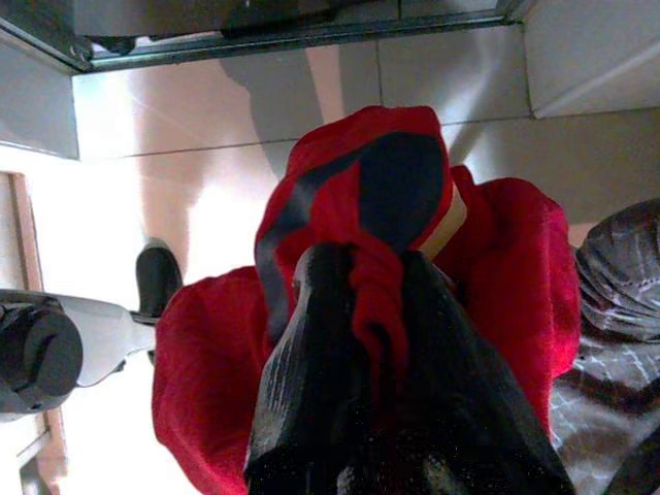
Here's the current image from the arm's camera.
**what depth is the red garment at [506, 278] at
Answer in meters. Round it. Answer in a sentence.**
Measured from the camera, the red garment at [506, 278] is 0.10 meters away.

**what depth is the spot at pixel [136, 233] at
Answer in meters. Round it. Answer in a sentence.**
Measured from the camera, the spot at pixel [136, 233] is 0.66 meters away.

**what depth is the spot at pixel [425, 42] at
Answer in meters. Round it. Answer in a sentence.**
Measured from the camera, the spot at pixel [425, 42] is 0.61 meters away.

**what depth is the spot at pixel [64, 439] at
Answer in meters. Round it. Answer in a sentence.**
Measured from the camera, the spot at pixel [64, 439] is 0.70 meters away.

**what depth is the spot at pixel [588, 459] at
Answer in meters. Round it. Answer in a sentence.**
Measured from the camera, the spot at pixel [588, 459] is 0.25 meters away.

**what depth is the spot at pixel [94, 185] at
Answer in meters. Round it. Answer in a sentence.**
Measured from the camera, the spot at pixel [94, 185] is 0.66 meters away.

